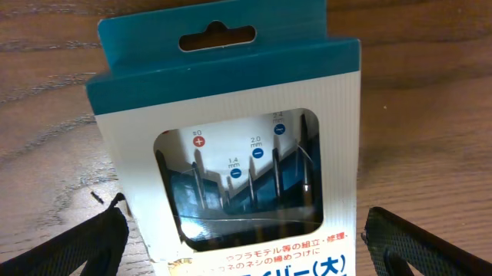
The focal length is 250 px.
| fingertip line-up move for the box located at column 227, row 118 | 0 cm left and 5 cm up |
| the box located at column 227, row 118 depth from viewpoint | 7 cm |
